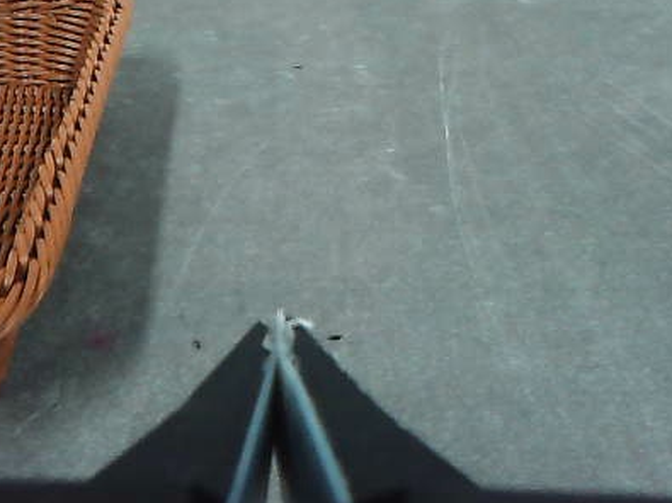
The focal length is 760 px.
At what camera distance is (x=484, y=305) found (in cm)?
31.5

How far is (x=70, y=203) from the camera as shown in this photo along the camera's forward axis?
0.828 feet

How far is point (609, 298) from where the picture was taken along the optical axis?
1.062 feet

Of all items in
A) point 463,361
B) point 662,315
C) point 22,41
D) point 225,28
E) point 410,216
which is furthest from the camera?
point 225,28

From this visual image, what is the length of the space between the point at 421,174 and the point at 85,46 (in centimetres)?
19.2

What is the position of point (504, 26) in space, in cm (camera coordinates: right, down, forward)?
(12.1, -16.2, 55.0)

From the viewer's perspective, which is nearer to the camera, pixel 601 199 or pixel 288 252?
pixel 288 252

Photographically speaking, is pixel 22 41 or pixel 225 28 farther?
pixel 225 28

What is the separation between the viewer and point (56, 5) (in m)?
0.402

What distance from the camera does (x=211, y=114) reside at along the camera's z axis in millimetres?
423

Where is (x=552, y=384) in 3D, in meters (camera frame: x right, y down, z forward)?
(0.077, 0.047, 0.284)

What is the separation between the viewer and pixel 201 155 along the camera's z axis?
1.278ft

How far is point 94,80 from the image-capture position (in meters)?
0.323

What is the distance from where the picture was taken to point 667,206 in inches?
14.90

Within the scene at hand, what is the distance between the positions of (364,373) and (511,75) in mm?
273

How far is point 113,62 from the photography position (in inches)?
13.63

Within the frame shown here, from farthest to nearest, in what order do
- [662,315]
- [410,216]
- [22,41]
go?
[22,41] > [410,216] > [662,315]

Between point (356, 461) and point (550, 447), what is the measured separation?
0.194m

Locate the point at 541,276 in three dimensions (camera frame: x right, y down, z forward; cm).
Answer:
(8.6, 1.0, 33.2)

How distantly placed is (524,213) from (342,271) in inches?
3.87

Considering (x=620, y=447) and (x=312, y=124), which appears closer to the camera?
(x=620, y=447)

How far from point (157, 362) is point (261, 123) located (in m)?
0.181

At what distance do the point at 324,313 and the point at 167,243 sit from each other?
0.258ft
